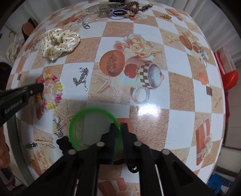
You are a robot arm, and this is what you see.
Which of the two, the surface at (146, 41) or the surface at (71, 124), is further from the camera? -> the surface at (146, 41)
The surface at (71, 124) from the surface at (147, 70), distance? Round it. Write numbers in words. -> fifteen centimetres
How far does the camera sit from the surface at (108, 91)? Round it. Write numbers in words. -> fourteen centimetres
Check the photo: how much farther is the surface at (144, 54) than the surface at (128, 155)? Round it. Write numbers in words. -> eight centimetres
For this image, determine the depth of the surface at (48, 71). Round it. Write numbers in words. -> fourteen centimetres
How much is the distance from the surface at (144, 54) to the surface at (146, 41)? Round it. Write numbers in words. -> four centimetres
